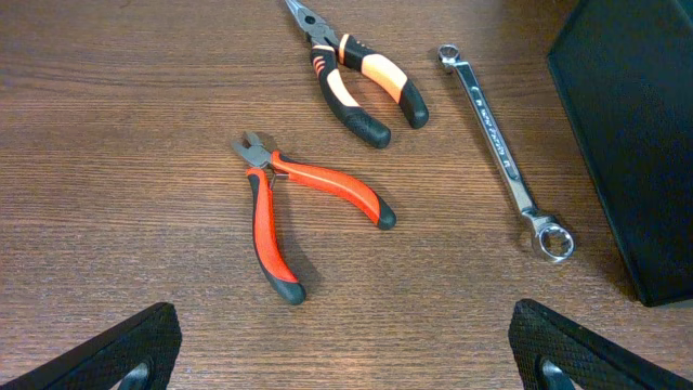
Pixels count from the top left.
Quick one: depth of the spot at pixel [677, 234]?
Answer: 15.4 cm
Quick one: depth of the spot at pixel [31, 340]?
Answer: 17.3 cm
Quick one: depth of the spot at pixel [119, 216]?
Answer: 20.4 cm
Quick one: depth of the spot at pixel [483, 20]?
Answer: 27.9 cm
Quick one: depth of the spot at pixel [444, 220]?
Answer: 20.1 cm
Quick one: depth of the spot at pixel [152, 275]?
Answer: 18.7 cm
